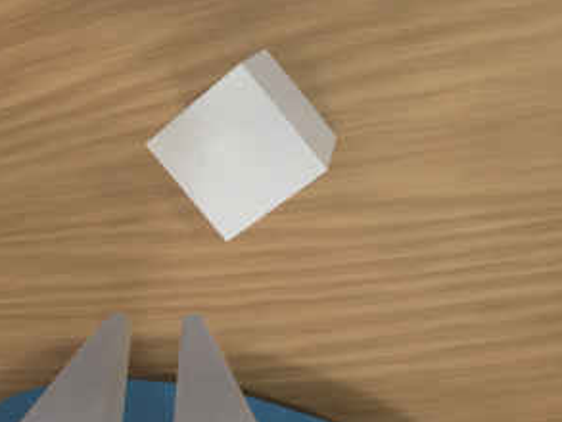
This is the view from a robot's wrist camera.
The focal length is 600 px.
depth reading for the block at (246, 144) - 12.3 centimetres
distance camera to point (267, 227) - 16.0 centimetres
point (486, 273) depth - 15.5 centimetres
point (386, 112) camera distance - 14.4 centimetres
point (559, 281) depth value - 15.2 centimetres
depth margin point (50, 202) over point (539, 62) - 3.5 centimetres
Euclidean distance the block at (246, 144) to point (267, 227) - 4.1 centimetres
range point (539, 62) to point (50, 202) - 13.9 centimetres
